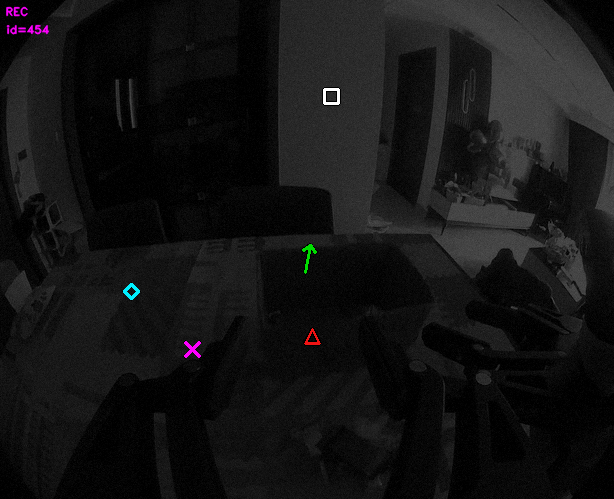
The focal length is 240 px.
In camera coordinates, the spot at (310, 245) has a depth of 65.3 cm.
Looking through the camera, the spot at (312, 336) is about 26.9 cm away.
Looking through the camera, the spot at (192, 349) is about 37.5 cm away.
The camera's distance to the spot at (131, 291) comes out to 48.0 cm.
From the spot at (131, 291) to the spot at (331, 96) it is 128.7 cm.
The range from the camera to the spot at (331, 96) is 106.2 cm.
